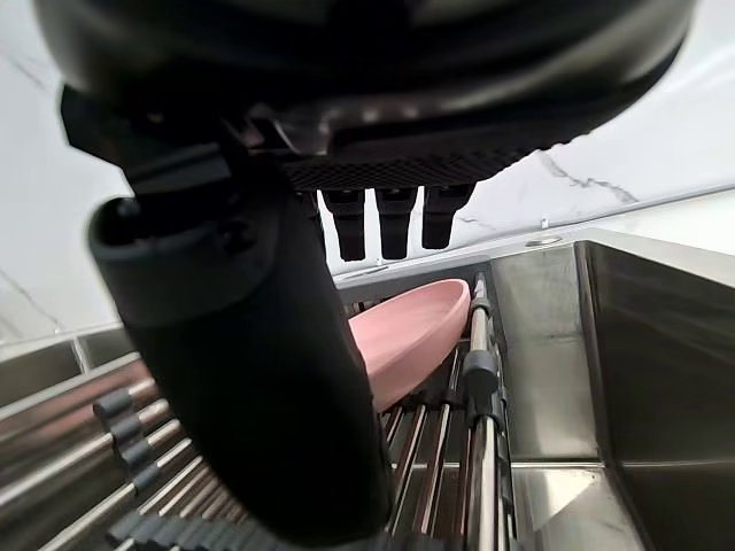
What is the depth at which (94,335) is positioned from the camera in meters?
0.51

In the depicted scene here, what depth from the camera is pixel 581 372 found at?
276 millimetres

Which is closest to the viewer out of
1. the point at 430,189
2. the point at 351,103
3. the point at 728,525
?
the point at 351,103

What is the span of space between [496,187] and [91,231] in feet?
1.36

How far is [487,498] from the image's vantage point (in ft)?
0.33

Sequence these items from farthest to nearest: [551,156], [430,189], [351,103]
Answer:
[551,156], [430,189], [351,103]

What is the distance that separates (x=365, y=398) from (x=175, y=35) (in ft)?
0.22

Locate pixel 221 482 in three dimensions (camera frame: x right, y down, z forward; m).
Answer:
(-0.030, 0.040, 0.069)

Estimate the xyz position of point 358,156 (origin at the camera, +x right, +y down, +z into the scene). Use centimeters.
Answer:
(-0.3, -2.2, 6.3)

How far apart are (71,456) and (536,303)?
0.31 meters

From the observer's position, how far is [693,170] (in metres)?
0.35

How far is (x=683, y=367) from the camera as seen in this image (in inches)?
6.40

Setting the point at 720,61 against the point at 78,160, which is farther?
the point at 78,160

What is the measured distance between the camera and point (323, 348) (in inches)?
2.48

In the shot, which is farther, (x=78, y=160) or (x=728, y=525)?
(x=78, y=160)

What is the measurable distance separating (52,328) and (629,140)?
1.03 meters

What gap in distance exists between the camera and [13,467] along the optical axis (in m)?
0.18

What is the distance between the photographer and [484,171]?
0.07 m

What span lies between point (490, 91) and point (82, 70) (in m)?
0.05

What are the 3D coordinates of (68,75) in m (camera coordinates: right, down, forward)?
(-0.042, -0.028, 0.047)

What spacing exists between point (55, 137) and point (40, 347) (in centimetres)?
36.3

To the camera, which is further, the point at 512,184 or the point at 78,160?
the point at 78,160

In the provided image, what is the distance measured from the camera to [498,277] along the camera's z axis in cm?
28.8
